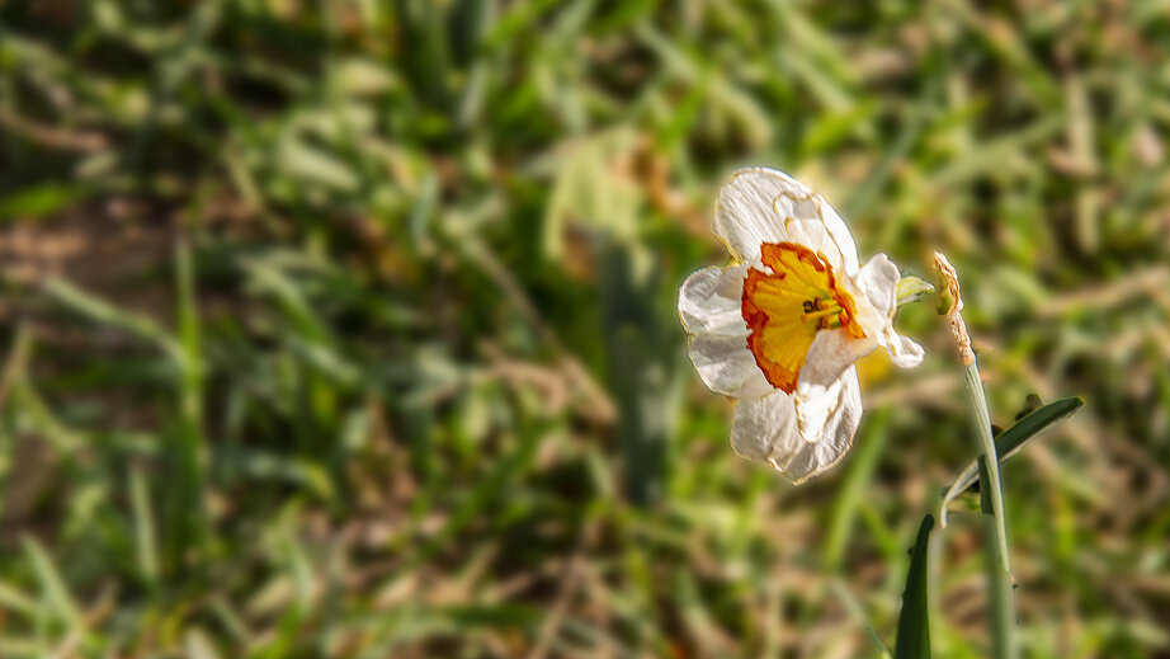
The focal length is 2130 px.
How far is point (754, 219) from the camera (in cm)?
47.3
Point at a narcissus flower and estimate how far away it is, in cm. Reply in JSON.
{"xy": [791, 321], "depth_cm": 47.5}
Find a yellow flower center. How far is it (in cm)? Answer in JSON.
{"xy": [792, 310], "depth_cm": 47.5}
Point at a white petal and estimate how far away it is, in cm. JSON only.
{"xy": [779, 219], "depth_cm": 47.3}
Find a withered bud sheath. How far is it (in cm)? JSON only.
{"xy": [954, 307], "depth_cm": 44.1}
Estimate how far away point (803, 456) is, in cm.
46.9
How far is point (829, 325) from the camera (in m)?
0.467
